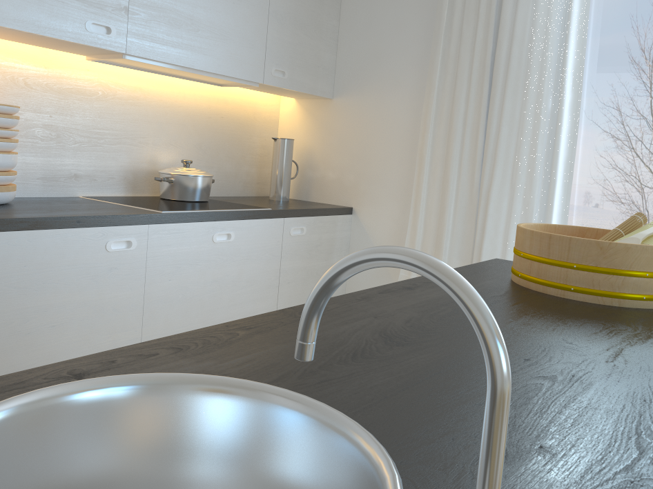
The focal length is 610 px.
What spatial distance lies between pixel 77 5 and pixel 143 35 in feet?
0.96

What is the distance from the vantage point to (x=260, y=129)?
3563 mm

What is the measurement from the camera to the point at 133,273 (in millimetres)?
2264

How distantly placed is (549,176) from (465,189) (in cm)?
39

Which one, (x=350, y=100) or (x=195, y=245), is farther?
(x=350, y=100)

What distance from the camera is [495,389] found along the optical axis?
13.6 inches

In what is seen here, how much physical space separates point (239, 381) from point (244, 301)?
2111mm

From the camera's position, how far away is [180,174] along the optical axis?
9.22 feet

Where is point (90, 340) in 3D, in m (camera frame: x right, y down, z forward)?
(-0.83, 0.34, 2.16)

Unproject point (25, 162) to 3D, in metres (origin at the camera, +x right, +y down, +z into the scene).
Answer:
(-1.23, -0.33, 2.45)

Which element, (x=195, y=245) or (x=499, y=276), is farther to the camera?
(x=195, y=245)

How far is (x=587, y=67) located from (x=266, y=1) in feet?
5.02

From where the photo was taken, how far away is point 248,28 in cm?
281

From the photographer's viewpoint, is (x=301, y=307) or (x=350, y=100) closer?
(x=301, y=307)

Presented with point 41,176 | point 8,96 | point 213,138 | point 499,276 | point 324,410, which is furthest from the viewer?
point 213,138

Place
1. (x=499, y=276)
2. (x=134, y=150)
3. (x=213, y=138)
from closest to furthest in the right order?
(x=499, y=276), (x=134, y=150), (x=213, y=138)

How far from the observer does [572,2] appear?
2.60m

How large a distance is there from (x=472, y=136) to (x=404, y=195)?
1.63ft

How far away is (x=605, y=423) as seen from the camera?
695 millimetres

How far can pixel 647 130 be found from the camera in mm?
2628

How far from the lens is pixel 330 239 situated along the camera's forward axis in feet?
10.8

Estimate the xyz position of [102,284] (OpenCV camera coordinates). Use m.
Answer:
(-0.79, 0.14, 2.16)

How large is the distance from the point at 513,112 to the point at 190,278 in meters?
1.61
